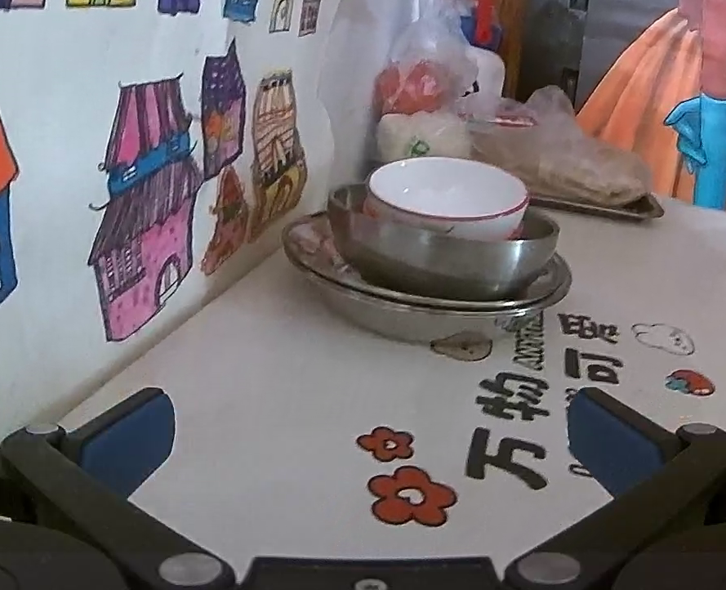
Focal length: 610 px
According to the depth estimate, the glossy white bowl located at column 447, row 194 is 318 millimetres from the camera.
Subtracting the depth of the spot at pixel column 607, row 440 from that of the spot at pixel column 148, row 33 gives 104 millimetres.
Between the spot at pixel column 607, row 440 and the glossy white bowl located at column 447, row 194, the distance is 218 millimetres.
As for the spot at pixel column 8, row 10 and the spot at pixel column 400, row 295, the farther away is the spot at pixel column 400, row 295.
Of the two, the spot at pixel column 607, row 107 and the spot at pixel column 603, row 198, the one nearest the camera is the spot at pixel column 603, row 198.
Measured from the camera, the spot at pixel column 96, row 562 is 59 millimetres away.
